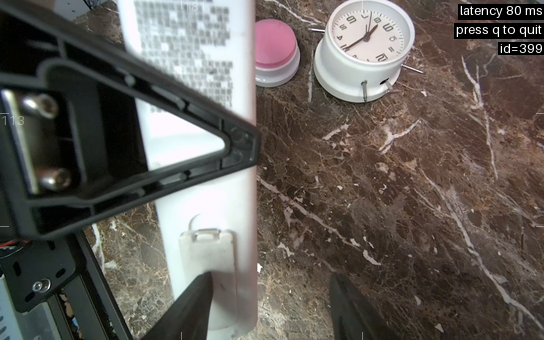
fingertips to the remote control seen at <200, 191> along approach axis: 1.3 cm.
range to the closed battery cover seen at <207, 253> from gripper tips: 3.3 cm.
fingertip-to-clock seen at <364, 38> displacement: Right 11.9 cm; up 12.3 cm; forward 21.3 cm.
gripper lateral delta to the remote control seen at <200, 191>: Left 3.0 cm.
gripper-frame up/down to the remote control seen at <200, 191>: Up 4.3 cm.
